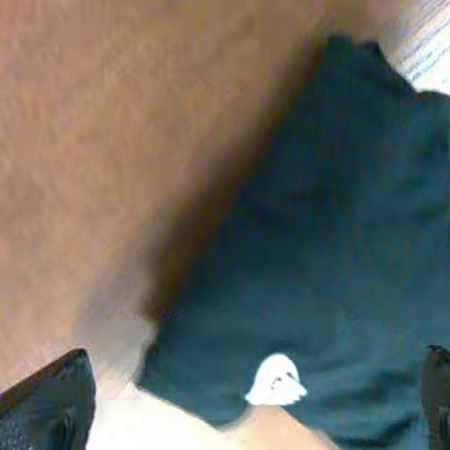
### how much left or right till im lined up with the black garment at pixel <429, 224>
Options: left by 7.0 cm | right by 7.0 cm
right by 7.0 cm

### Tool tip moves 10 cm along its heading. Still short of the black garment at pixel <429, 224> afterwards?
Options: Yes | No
No

